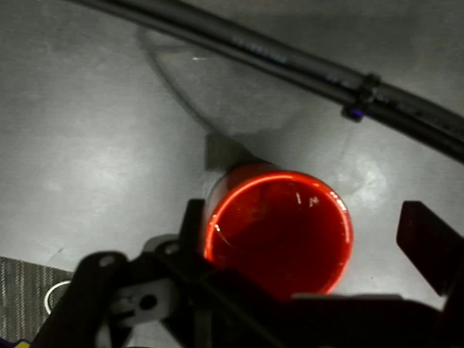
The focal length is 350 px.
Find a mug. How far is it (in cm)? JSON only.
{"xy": [282, 237], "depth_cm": 28.9}
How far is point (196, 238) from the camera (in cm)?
12.4
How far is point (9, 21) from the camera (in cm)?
24.9
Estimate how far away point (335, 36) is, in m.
0.277
